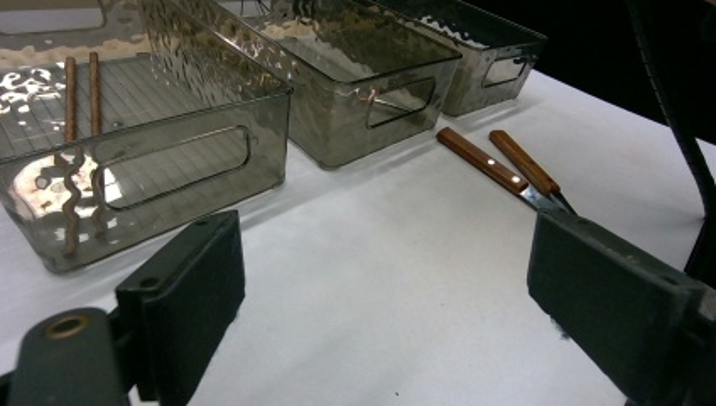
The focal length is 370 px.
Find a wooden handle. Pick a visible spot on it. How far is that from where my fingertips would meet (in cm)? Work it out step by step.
Where the fingertips would meet: at (389, 227), depth ≈ 11.4 cm
Wooden handle: at (451, 139), depth ≈ 35.0 cm
Forward = object depth - fingertip depth = 35.0 - 11.4 = 23.6 cm
Right of the fingertips ≈ 8.0 cm
Down from the fingertips ≈ -6.9 cm
Straight-line distance = √(forward² + right² + down²) = √(23.6² + 8.0² + (-6.9)²) = 25.9 cm
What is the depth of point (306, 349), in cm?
18.6
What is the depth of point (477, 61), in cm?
36.0
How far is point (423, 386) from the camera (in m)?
0.183
